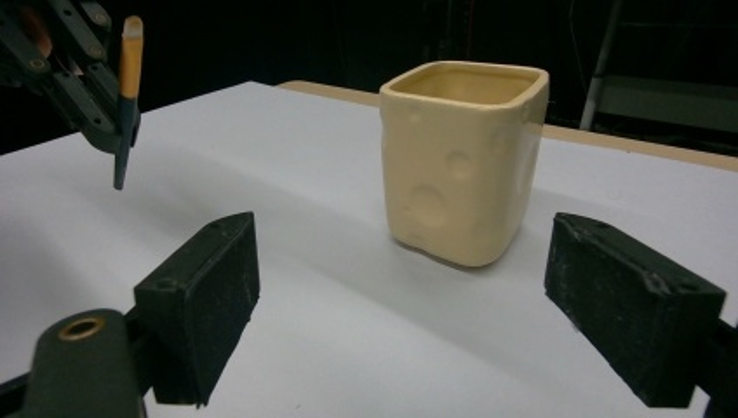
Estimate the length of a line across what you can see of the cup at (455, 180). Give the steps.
Real size ≈ 13.3 cm
Endpoints: (448, 260), (466, 61)
Size in pixels = √((466 − 448)² + (260 − 61)²) = 200 px
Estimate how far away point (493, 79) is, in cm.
24.7
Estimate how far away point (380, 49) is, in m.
1.636
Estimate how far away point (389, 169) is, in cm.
23.6
